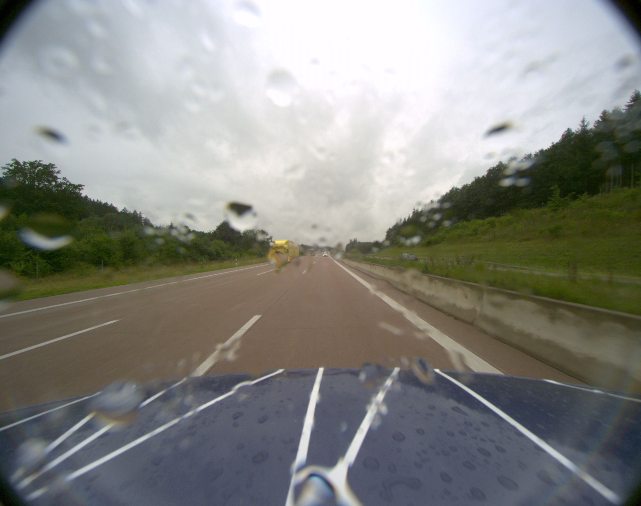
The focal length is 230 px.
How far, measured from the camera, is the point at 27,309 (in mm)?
7826

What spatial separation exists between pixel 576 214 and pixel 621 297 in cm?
4885

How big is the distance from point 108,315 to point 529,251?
4350 cm

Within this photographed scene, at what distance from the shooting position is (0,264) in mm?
19661

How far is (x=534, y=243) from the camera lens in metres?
33.3

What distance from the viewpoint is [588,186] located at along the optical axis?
1795 inches

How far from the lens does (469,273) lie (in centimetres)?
715

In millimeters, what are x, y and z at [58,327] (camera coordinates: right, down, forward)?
(-6577, 1813, 5630)

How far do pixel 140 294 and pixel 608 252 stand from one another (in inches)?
1550

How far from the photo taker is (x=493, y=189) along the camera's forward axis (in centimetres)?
6330

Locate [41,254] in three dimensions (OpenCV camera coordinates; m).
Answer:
(-27.06, -0.07, 21.72)

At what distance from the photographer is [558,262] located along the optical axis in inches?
1003

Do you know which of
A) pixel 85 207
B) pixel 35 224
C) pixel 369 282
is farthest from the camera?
pixel 85 207

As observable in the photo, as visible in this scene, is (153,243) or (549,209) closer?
(153,243)

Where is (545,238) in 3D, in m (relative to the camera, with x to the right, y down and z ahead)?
(33.12, -2.48, 33.36)

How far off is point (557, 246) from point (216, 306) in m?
40.3

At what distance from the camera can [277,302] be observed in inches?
308

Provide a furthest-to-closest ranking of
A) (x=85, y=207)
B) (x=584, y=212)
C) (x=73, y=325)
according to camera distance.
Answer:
(x=85, y=207), (x=584, y=212), (x=73, y=325)

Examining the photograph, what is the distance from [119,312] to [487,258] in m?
45.0

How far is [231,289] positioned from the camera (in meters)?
11.0

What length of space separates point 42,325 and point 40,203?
60073 mm

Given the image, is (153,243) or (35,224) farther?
(153,243)

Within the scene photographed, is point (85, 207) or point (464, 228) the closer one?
point (85, 207)
